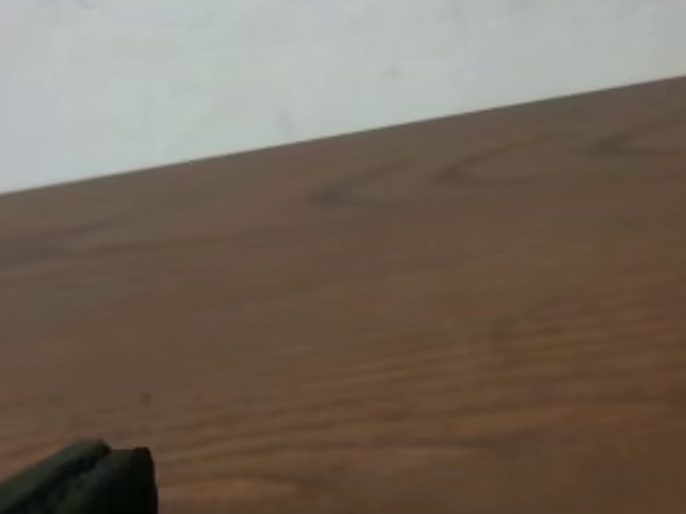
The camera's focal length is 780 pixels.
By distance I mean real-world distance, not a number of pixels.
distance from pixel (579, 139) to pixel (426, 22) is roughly 143 mm
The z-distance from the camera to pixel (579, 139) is 529 mm.
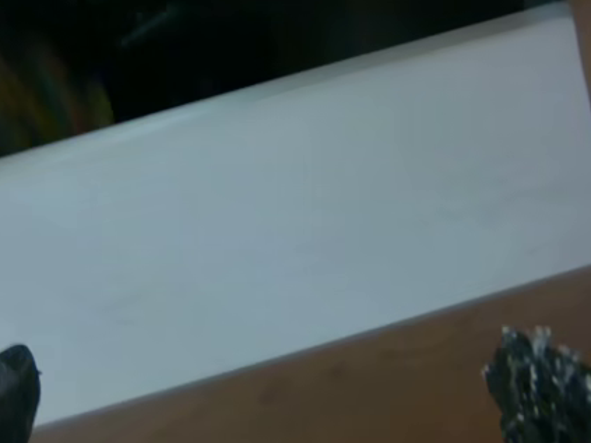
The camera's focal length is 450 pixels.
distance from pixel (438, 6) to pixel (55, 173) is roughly 569 mm
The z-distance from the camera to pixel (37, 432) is 579 mm.
